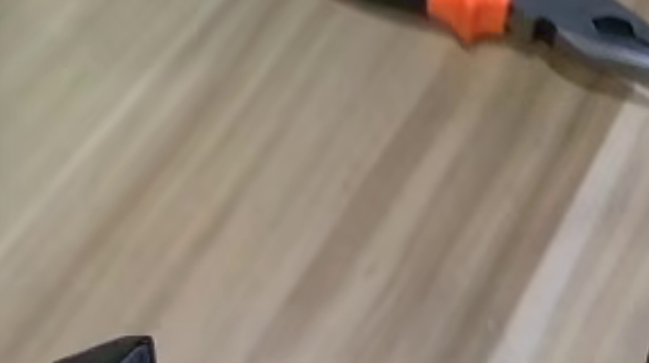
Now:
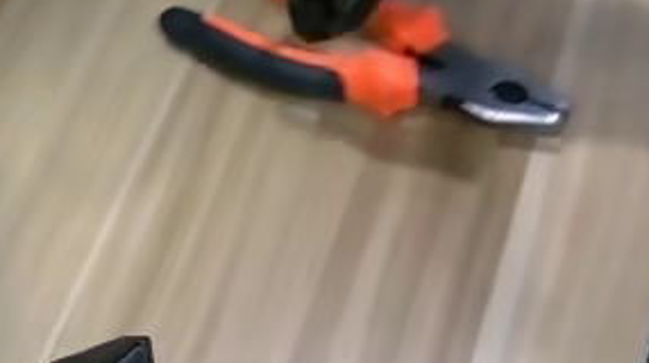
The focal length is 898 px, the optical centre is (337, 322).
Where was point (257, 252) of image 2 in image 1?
[292, 152]
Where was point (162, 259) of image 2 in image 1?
[184, 140]
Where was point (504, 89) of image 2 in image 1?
[608, 24]
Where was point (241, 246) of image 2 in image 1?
[276, 142]
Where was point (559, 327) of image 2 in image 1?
[622, 295]
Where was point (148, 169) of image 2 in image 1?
[192, 46]
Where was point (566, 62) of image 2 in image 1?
out of view
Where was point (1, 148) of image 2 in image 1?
out of view
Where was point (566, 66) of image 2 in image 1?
out of view
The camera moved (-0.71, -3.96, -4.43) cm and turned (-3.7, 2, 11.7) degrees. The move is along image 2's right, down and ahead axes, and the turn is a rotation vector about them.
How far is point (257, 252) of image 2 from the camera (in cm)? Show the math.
In image 1: (292, 152)
Lens distortion: small
With the camera's turn undone = (292, 152) rotated by (3.7, -2, -11.7) degrees = (220, 107)
Parallax in y = 107 - 252 = -145 px
Pixels from centre = 107 - 322 = -215 px
Depth = (focal length * move down - pixels from centre * move ahead) / parallax = (898 * (-3.96) - (-215) * (-4.43)) / (-145) = (-3556.08 - 952.45) / (-145) = -4508.53 / (-145) = 31.1 cm
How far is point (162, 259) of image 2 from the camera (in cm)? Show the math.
In image 1: (184, 140)
Lens distortion: small
With the camera's turn undone = (184, 140) rotated by (3.7, -2, -11.7) degrees = (109, 117)
Parallax in y = 117 - 259 = -142 px
Pixels from centre = 117 - 322 = -205 px
Depth = (focal length * move down - pixels from centre * move ahead) / parallax = (898 * (-3.96) - (-205) * (-4.43)) / (-142) = (-3556.08 - 908.15) / (-142) = -4464.23 / (-142) = 31.4 cm
